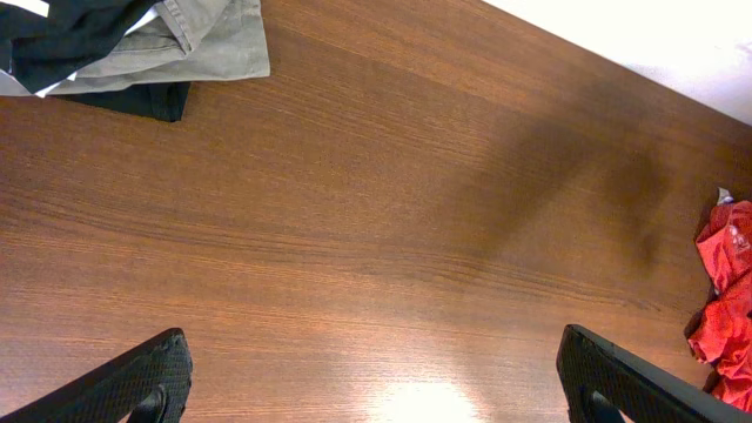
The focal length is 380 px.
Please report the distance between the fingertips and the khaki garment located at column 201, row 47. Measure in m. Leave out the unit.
0.396
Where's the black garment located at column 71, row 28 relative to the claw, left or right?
left
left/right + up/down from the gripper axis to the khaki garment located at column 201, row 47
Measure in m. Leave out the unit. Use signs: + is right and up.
-0.180, 0.053
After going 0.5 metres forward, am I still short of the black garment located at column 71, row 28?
No
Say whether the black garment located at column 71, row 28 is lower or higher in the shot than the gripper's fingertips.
Higher
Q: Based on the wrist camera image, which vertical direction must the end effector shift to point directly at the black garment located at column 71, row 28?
up
